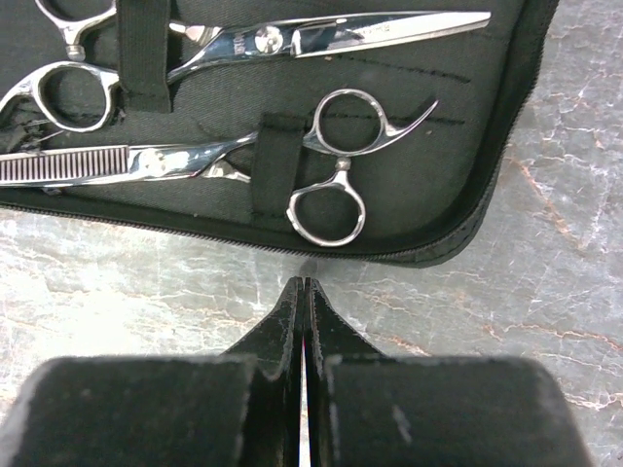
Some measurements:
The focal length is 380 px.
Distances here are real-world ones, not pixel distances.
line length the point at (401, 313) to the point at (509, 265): 1.9 inches
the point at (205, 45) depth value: 5.2 inches
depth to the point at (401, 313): 6.4 inches
